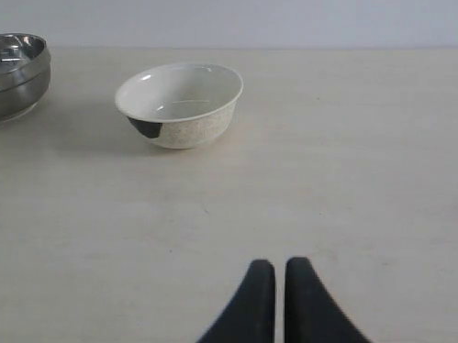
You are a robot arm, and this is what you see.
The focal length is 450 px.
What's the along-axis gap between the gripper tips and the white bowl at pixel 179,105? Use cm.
39.6 cm.
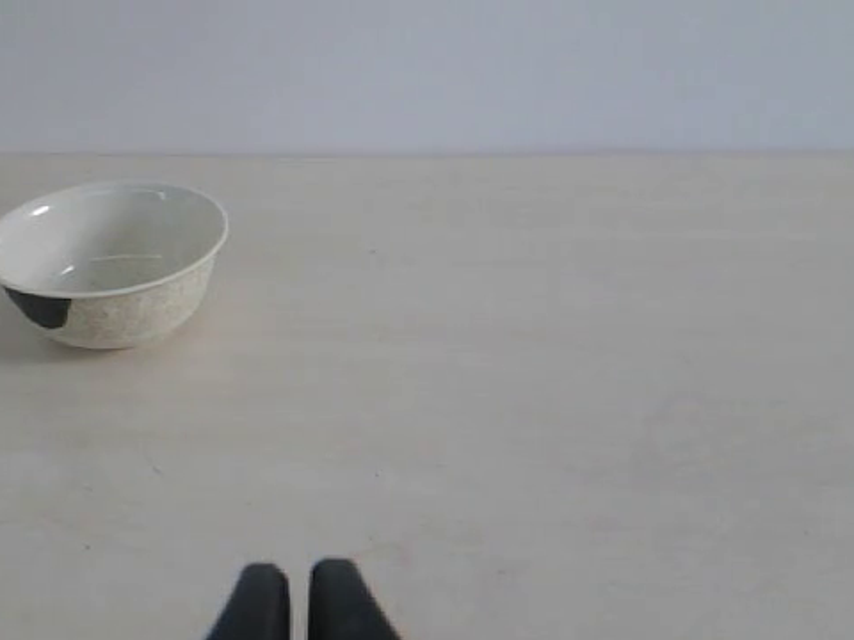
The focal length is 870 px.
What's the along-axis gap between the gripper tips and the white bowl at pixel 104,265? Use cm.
39.6 cm.
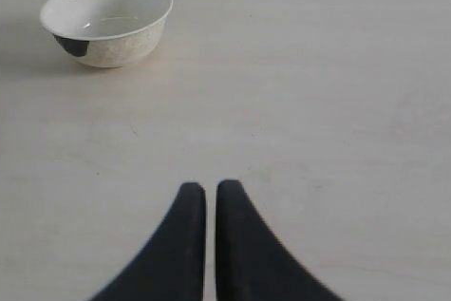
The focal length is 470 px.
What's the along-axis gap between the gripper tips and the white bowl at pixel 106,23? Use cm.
39.6 cm.
